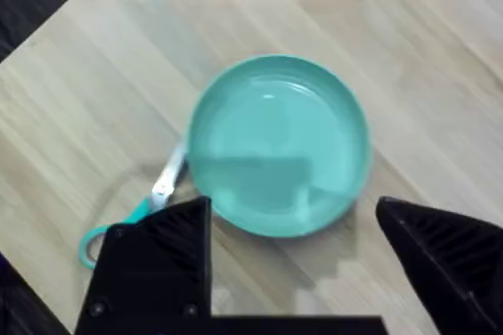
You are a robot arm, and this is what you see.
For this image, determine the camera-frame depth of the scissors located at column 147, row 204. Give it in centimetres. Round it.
The camera is 38 centimetres from the scissors located at column 147, row 204.
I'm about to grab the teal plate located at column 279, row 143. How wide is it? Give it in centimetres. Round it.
Looks like 18 centimetres.
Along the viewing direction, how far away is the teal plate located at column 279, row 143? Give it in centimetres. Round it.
The teal plate located at column 279, row 143 sits about 39 centimetres away.
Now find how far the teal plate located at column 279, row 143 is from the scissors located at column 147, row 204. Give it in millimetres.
152 millimetres
